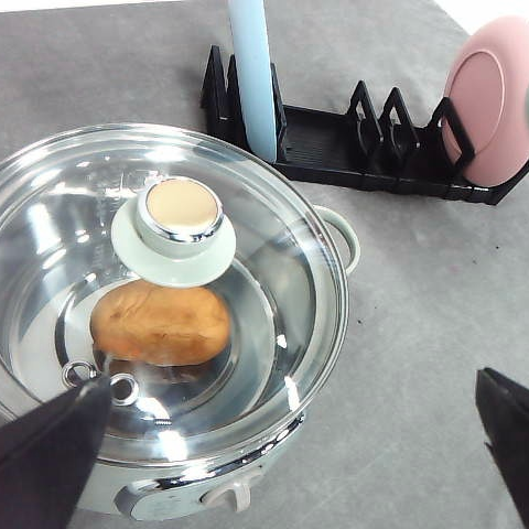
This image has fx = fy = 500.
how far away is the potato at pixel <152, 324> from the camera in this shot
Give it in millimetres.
Estimated at 336 mm.
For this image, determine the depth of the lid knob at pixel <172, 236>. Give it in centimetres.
Its depth is about 26.8 cm.
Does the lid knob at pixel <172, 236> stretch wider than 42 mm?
yes
